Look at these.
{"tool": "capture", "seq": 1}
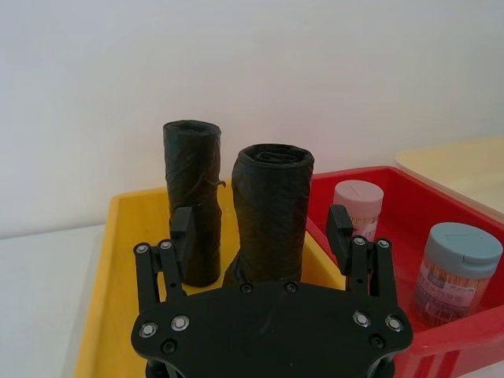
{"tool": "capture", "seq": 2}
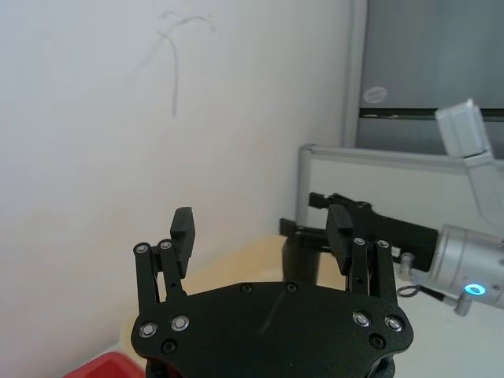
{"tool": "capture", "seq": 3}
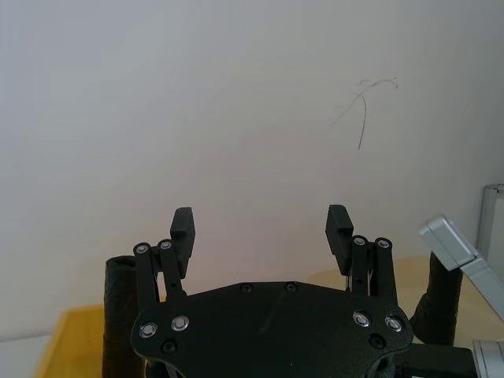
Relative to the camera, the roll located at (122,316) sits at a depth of 13.4 inches.
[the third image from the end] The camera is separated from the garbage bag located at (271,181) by 7.6 inches.
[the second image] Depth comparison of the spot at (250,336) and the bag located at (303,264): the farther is the bag located at (303,264).
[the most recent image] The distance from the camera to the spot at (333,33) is 22.6 inches.
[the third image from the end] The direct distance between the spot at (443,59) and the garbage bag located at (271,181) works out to 19.3 inches.
